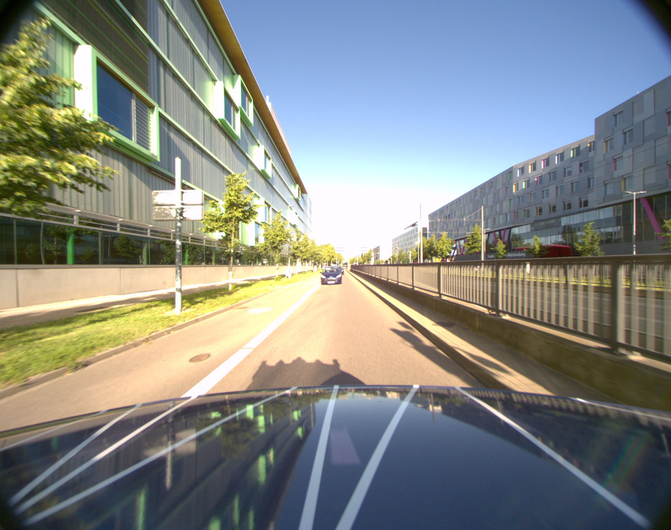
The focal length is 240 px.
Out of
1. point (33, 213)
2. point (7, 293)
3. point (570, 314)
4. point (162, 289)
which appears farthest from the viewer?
point (162, 289)

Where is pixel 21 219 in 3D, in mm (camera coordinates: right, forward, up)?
(-5505, 4115, 848)

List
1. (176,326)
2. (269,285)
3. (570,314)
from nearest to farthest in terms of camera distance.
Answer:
(176,326) → (570,314) → (269,285)

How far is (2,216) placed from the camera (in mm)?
4072

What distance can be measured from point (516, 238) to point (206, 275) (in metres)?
74.9

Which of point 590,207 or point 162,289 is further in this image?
point 590,207

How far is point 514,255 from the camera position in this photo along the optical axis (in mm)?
63140

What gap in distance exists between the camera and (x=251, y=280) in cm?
2401

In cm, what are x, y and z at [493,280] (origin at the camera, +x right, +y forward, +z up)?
(276, 416, -23)

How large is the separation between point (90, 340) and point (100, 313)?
3740 millimetres

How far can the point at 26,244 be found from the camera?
14.0m

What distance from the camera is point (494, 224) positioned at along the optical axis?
71.3 meters

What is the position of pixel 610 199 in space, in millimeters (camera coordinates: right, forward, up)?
(47118, 40609, 11698)

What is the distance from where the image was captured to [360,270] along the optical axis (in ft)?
109

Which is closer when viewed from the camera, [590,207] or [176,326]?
[176,326]

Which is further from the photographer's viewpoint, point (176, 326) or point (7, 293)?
point (7, 293)

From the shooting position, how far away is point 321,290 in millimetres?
15963

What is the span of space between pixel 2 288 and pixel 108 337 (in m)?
6.14

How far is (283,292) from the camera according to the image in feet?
49.2

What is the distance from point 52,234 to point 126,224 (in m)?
4.65

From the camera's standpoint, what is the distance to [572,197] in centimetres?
5145

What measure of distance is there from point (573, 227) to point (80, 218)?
70.7 metres

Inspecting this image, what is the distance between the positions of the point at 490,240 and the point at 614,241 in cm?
2157
